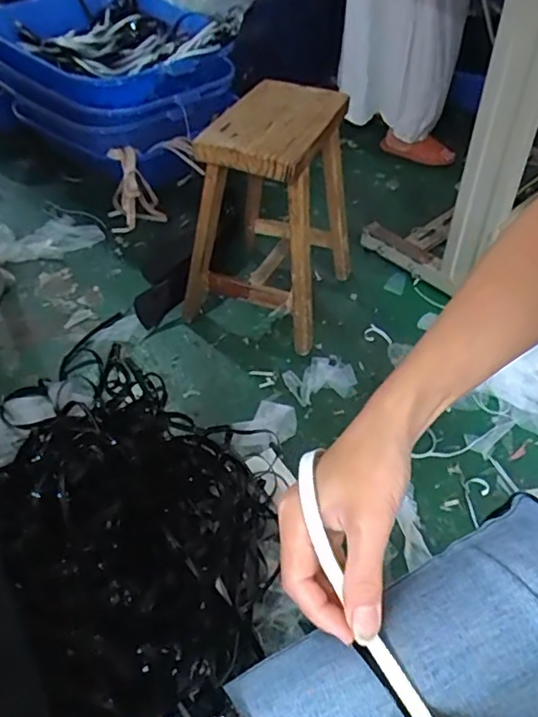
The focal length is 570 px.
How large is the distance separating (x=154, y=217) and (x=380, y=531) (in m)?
1.535

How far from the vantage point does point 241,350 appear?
1282 mm

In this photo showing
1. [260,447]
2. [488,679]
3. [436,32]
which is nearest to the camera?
[488,679]

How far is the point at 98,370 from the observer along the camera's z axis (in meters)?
1.227

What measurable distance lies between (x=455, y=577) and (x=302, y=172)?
32.14 inches

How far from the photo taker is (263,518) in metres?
0.965

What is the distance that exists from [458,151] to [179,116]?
90.3 centimetres

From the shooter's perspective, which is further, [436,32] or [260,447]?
[436,32]

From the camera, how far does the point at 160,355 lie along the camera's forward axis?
125.6 cm

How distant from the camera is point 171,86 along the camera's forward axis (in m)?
1.458

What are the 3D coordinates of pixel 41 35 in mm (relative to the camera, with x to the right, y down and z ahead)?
(-641, -908, 1647)

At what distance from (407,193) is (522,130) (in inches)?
29.10

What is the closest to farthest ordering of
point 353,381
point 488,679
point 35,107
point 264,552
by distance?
1. point 488,679
2. point 264,552
3. point 353,381
4. point 35,107

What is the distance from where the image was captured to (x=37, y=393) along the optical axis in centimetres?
117.7

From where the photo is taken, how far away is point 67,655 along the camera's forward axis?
0.719 m

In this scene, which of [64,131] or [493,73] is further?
[64,131]

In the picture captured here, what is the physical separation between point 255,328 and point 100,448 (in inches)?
21.33

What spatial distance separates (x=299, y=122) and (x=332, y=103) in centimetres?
10.0

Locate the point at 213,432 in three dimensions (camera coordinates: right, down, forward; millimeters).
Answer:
(-103, 138, 1071)

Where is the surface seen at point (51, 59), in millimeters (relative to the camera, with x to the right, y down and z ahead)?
(-609, -837, 1634)

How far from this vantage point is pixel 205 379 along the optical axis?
1.226m

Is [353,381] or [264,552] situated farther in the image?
[353,381]

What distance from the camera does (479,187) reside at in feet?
3.809
